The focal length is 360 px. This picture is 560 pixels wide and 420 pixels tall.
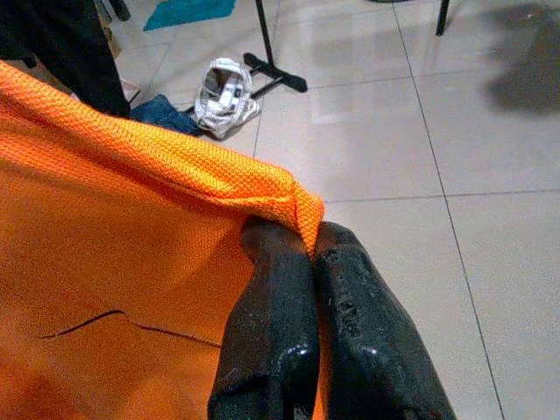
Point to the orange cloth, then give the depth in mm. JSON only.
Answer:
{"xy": [114, 262], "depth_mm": 125}

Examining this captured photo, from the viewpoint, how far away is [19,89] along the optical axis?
7.5 cm

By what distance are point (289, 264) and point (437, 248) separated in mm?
822

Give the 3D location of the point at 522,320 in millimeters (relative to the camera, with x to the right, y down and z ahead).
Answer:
(472, 221, 684)

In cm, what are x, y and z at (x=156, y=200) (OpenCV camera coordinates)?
(-3.6, -0.2, 10.1)

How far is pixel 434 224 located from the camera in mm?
839

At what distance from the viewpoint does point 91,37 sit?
0.936m

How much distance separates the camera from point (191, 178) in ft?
0.273

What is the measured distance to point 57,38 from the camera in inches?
34.33

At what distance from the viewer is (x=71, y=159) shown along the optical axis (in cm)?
9.2

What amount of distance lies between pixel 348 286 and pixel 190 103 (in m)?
1.345

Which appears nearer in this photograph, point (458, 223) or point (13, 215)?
point (13, 215)

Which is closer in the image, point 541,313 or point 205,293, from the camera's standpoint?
point 205,293

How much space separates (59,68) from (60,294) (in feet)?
3.236

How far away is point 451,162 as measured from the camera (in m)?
0.918

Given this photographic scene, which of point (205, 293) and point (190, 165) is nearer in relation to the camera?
point (190, 165)

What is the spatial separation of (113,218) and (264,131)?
1051 mm

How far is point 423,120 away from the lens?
3.324 feet
